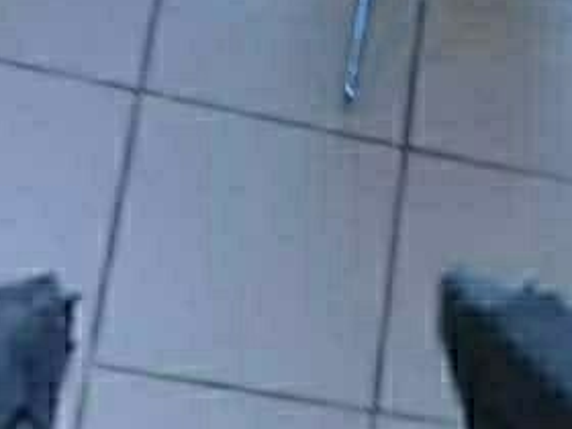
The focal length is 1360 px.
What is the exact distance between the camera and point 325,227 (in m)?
1.36

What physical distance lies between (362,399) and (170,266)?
0.23 m

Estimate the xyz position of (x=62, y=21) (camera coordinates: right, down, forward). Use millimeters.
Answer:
(-219, -190, 1338)

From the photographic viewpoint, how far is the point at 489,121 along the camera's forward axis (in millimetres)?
1445

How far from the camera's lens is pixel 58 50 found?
1.33 metres

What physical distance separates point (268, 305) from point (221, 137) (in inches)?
6.87

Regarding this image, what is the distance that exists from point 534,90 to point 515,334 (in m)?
1.38

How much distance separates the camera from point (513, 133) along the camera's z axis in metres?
1.45

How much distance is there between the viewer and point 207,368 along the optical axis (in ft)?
4.24

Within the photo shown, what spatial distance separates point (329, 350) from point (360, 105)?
260 mm

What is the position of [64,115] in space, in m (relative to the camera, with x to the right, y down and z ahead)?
(-0.214, -0.096, 1.315)

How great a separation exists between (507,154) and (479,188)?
53mm

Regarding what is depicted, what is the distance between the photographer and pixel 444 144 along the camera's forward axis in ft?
4.67

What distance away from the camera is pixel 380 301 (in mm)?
1362

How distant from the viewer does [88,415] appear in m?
1.25

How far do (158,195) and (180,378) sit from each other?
181mm

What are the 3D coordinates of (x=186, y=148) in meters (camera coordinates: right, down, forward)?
(-0.098, -0.066, 1.343)

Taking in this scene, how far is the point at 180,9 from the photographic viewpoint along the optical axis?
137.6cm
